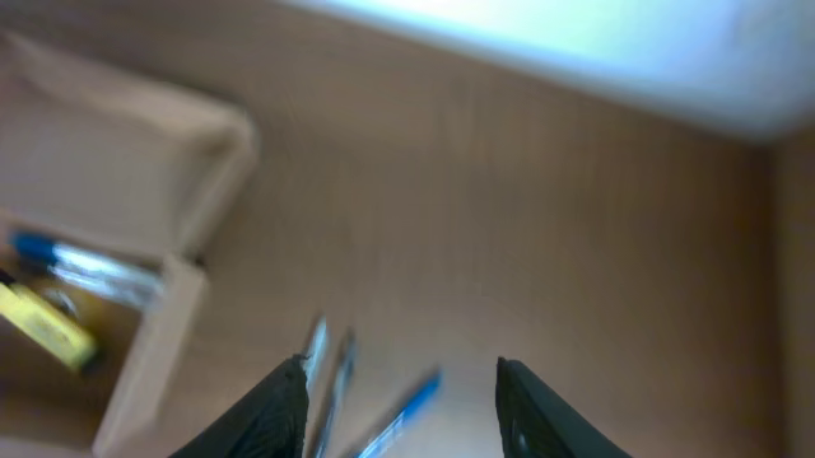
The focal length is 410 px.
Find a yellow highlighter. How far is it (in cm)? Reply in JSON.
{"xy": [27, 309], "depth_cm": 32.7}
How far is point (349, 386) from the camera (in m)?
0.391
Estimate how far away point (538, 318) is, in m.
0.442
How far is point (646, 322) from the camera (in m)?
0.469
